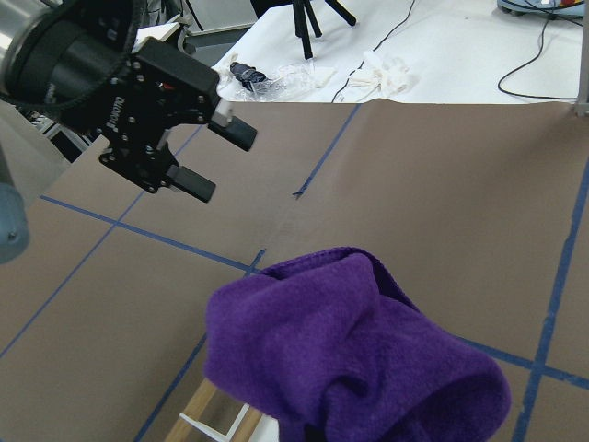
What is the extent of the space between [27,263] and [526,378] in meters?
0.993

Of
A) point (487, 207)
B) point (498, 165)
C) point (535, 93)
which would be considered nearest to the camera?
point (487, 207)

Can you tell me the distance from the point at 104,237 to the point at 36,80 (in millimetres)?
652

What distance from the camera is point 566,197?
0.526 meters

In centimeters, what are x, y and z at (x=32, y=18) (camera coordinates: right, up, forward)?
(-18.0, 13.8, 29.0)

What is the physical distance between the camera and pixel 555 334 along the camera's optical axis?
434 millimetres

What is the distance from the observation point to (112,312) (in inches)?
28.87

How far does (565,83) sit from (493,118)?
25.9 cm

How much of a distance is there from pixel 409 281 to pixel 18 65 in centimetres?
45.7

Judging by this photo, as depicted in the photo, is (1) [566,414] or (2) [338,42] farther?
(2) [338,42]

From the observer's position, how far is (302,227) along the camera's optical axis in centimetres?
67.9

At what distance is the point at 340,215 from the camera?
0.662 m

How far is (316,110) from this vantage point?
87.8cm

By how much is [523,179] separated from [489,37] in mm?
565

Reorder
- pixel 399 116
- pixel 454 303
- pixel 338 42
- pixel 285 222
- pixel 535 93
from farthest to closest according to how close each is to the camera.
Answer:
pixel 338 42
pixel 535 93
pixel 399 116
pixel 285 222
pixel 454 303

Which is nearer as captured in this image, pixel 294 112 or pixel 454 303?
pixel 454 303

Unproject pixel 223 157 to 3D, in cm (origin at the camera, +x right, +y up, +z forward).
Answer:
(-15.4, 13.1, 90.6)

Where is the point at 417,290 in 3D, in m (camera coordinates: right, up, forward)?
(0.151, -0.088, 0.528)

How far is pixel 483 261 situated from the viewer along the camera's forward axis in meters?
0.517

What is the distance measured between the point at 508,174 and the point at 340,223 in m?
0.242

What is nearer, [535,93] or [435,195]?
[435,195]

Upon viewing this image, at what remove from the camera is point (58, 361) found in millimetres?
708

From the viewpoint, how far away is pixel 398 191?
2.119ft
